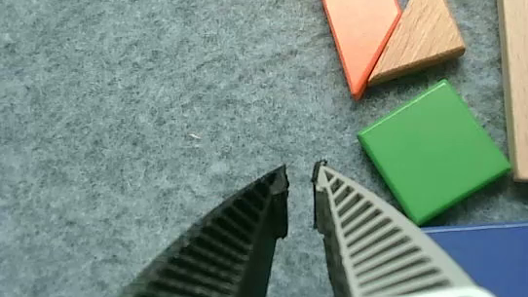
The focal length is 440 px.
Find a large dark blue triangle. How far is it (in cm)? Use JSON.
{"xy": [526, 262], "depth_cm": 12.7}
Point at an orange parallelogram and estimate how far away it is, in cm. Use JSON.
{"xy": [359, 2], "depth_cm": 15.7}
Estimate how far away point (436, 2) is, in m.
0.152
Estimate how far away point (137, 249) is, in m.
0.160
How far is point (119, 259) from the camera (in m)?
0.160
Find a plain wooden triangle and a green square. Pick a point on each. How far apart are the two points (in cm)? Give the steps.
Plain wooden triangle: pixel (421, 31), depth ≈ 15.0 cm
Green square: pixel (433, 149), depth ≈ 14.0 cm
Difference across the image ≈ 3.9 cm
Depth difference = 15.0 - 14.0 = 1.0 cm
Distance = √(difference across the image² + depth difference²) = √(3.9² + 1.0²) = 4.0 cm
